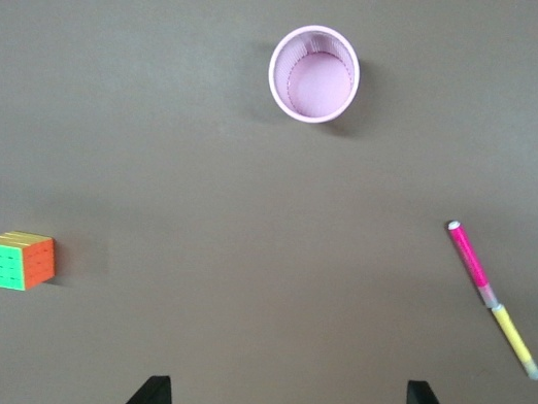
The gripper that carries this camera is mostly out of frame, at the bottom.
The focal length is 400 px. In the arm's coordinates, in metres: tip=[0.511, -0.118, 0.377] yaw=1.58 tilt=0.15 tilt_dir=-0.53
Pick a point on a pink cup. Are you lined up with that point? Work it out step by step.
Pink cup: pixel (314, 66)
Going straight down, the gripper lands at: (328, 236)
Gap right in the picture ≈ -0.011 m
Gap up in the picture ≈ 0.209 m
Picture right, in the arm's axes = (cos(yaw), sin(yaw)) = (cos(1.58), sin(1.58)) = (-0.009, 1.000)
Picture up, in the arm's axes = (-sin(yaw), cos(yaw)) = (-1.000, -0.009)
Move = gap right × picture right + gap up × picture up = -0.011 × (-0.009, 1.000) + 0.209 × (-1.000, -0.009) = (-0.209, -0.013) m
Goal = tip + move = (0.511, -0.118) + (-0.209, -0.013) = (0.302, -0.131) m
Distance to move = √((-0.209)² + (-0.013)²) = 0.209 m
Lined up (within 0.02 m)? 0.209 ≥ 0.02, so no
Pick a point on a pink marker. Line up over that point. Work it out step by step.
Pink marker: pixel (459, 236)
Going straight down, the gripper lands at: (328, 236)
Gap right in the picture ≈ 0.169 m
Gap up in the picture ≈ 0.000 m
Picture right, in the arm's axes = (cos(yaw), sin(yaw)) = (cos(1.58), sin(1.58)) = (-0.009, 1.000)
Picture up, in the arm's axes = (-sin(yaw), cos(yaw)) = (-1.000, -0.009)
Move = gap right × picture right + gap up × picture up = 0.169 × (-0.009, 1.000) + 0.000 × (-1.000, -0.009) = (-0.002, 0.169) m
Goal = tip + move = (0.511, -0.118) + (-0.002, 0.169) = (0.509, 0.051) m
Distance to move = √((-0.002)² + 0.169²) = 0.169 m
Lined up to begin with (within 0.02 m)? 0.169 ≥ 0.02, so no
